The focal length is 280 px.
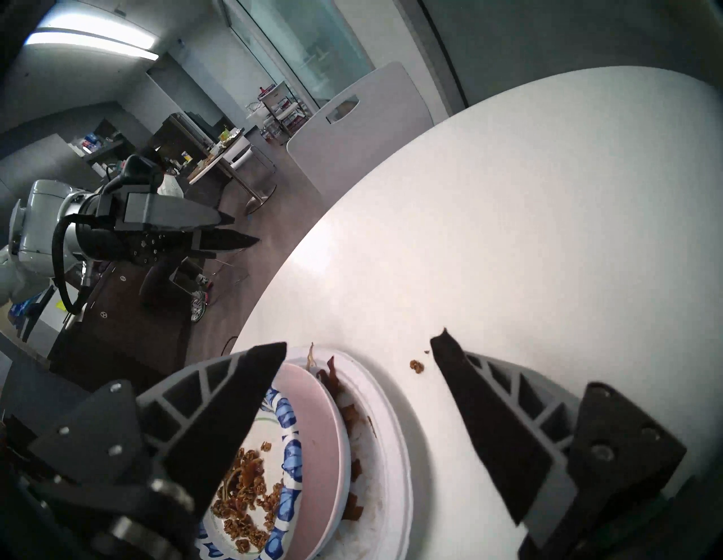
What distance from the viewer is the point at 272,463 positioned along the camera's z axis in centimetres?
22.9

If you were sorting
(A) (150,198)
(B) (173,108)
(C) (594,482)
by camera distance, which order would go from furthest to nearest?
(B) (173,108), (A) (150,198), (C) (594,482)

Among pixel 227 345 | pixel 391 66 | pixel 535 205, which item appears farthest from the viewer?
pixel 227 345

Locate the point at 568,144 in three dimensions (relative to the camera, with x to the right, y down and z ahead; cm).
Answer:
(23.6, -14.5, 26.9)

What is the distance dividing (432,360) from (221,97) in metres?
6.620

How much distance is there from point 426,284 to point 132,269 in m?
2.720

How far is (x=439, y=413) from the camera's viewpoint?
193 mm

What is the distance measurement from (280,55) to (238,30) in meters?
2.277

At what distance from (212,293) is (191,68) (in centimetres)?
493.6

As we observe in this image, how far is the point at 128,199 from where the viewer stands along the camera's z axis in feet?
0.642

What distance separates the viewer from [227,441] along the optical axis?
73mm

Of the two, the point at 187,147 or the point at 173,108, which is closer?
the point at 187,147

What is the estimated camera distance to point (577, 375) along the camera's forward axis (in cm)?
15.5

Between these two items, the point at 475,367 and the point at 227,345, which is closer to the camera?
the point at 475,367

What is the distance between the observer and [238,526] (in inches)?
7.65

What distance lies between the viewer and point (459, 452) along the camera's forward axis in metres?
0.170

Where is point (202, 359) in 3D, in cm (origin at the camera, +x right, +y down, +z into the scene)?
(-118.3, 65.4, 197.9)

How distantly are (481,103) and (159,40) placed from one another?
6323 mm

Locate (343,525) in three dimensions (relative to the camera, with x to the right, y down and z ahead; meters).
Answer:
(-0.010, 0.184, 0.172)

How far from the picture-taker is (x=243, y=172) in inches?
179.08

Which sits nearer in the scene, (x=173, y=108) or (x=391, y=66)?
(x=391, y=66)

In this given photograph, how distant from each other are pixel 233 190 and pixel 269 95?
5.663 ft

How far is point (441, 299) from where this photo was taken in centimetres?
25.1
